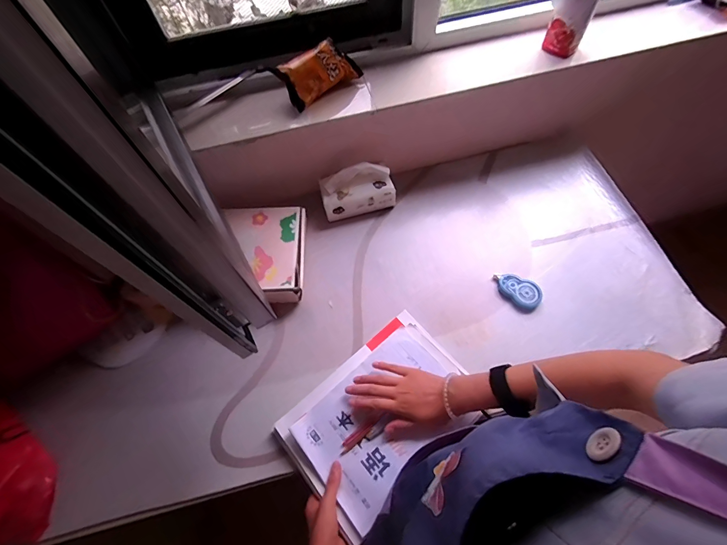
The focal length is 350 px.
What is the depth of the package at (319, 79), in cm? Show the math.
Opposite edges: (291, 102), (356, 63)
Physical span ≈ 14.2 cm
Apparent span = √((356 − 291)² + (102 − 63)²) = 76 px
Depth = focal length × physical span / apparent span = 350 × 14.2 / 76 = 65.4 cm
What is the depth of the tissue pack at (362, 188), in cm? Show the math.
Opposite edges: (322, 200), (393, 183)
Physical span ≈ 15.9 cm
Apparent span = √((393 − 322)² + (200 − 183)²) = 73 px
Depth = focal length × physical span / apparent span = 350 × 15.9 / 73 = 76.2 cm
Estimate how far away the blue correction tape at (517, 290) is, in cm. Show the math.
Opposite edges: (495, 274), (536, 308)
Physical span ≈ 10.4 cm
Apparent span = √((536 − 495)² + (308 − 274)²) = 53 px
Depth = focal length × physical span / apparent span = 350 × 10.4 / 53 = 68.7 cm
